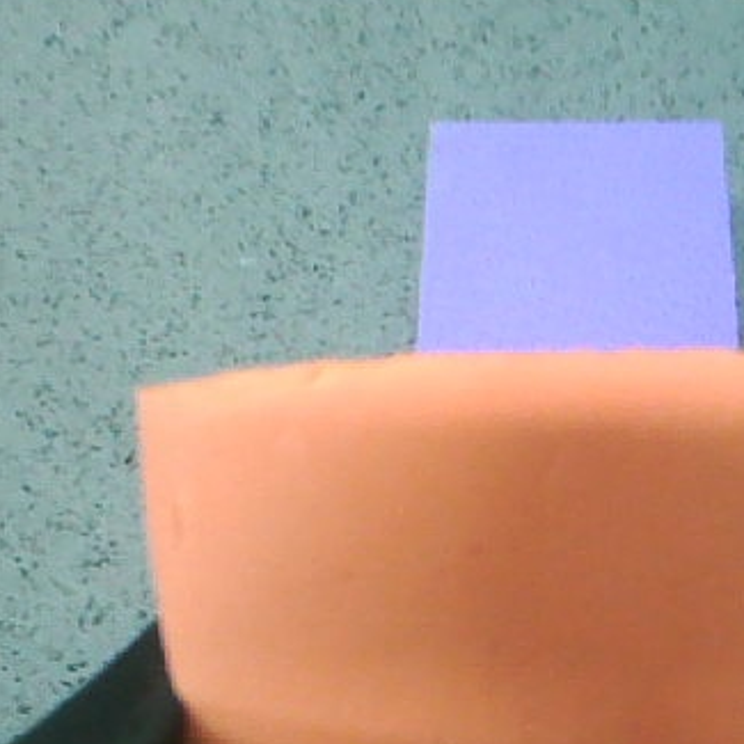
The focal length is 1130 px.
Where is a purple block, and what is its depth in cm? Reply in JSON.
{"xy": [573, 236], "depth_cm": 21.6}
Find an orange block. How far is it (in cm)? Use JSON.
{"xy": [497, 603], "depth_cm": 9.3}
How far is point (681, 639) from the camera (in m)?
0.09
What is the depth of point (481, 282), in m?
0.21
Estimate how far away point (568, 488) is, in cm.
9.4
